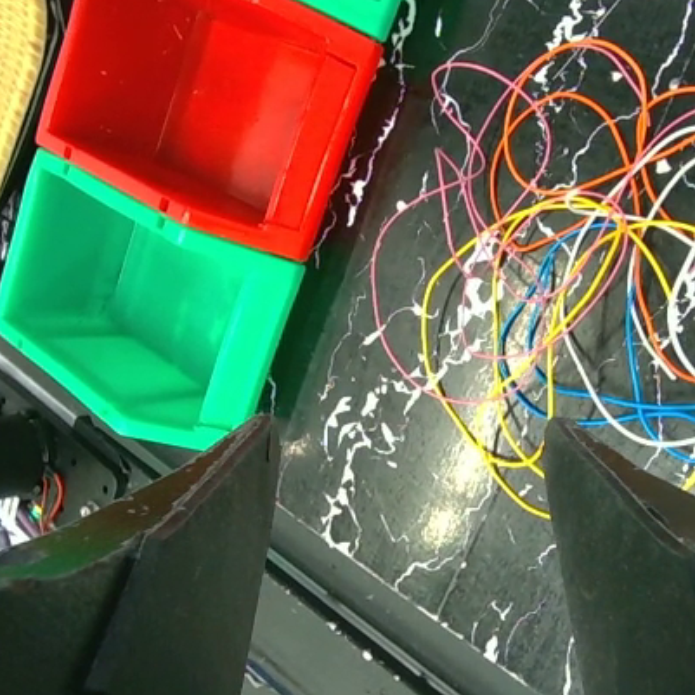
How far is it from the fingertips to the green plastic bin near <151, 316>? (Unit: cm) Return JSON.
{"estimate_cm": 36.7}
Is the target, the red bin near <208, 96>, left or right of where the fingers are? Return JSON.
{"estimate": "left"}
